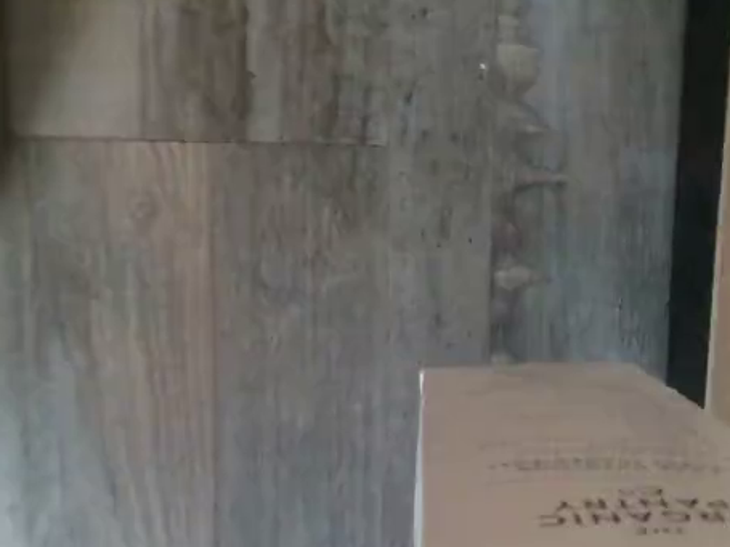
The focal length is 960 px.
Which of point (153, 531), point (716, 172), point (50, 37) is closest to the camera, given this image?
point (716, 172)

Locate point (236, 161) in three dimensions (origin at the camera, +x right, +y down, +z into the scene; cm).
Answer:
(-6.4, -5.6, 48.6)

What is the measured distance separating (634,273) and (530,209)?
6.5cm

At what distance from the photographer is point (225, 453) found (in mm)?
507

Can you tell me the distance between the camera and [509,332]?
50.2cm

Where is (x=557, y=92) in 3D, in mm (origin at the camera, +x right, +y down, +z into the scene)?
(97, -92, 485)

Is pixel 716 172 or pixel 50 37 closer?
pixel 716 172

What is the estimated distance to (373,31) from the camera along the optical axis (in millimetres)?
478

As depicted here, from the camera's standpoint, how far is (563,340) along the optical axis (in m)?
0.50

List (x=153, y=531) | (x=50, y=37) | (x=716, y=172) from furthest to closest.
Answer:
(x=153, y=531), (x=50, y=37), (x=716, y=172)

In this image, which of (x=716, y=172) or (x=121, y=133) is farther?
(x=121, y=133)

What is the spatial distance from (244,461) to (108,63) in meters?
0.21

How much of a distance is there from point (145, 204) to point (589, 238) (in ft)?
0.74

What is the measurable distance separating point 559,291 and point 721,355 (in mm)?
93

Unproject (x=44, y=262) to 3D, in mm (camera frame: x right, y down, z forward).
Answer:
(-160, -6, 491)

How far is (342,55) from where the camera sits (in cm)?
48.0

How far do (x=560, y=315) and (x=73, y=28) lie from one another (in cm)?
28.2

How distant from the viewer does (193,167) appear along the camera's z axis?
486 millimetres

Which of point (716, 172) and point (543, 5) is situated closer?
point (716, 172)

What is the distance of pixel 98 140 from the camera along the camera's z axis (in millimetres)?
483

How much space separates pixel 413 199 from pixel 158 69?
0.14 m

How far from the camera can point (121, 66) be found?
478 mm

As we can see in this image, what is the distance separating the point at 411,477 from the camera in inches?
20.08
